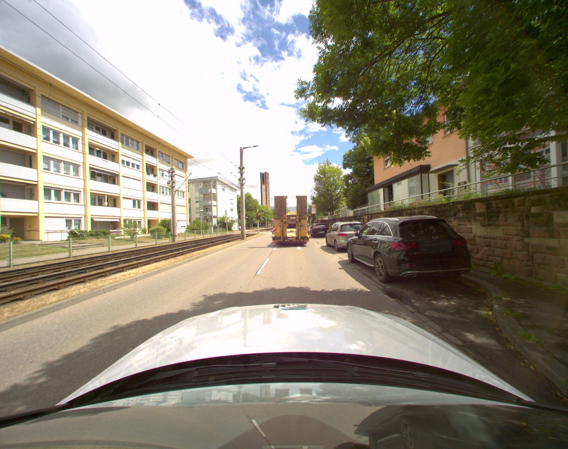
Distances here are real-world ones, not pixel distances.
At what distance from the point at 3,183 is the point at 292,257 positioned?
2391 centimetres

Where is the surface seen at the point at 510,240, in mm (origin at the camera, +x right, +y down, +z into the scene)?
(4998, 376, 4780)

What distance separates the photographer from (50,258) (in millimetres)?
11149

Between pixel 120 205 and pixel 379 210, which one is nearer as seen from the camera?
pixel 379 210

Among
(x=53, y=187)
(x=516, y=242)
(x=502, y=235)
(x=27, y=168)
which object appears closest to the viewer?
(x=516, y=242)

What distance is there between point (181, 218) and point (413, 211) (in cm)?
3753

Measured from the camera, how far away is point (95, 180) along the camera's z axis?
23822 millimetres

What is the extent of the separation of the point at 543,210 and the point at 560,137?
10.7 ft

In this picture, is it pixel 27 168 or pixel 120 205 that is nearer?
pixel 27 168

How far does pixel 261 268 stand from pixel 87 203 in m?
24.4

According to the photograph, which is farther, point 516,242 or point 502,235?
point 502,235

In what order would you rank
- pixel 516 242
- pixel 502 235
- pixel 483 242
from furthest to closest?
pixel 483 242 → pixel 502 235 → pixel 516 242

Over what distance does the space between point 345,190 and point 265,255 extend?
2089 centimetres

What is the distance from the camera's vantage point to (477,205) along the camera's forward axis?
5.58 meters

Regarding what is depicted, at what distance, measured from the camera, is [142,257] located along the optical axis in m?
11.6

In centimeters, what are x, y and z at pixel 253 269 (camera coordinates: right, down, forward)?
(-119, 155, 727)

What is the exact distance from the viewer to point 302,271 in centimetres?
686

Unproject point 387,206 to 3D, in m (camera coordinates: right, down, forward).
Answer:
(5.17, -0.84, 11.06)

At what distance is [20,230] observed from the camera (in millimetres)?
17828

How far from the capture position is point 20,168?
55.2ft

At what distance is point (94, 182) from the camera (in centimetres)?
2258

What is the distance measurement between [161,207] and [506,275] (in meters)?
37.5

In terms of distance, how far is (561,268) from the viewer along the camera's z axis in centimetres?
389
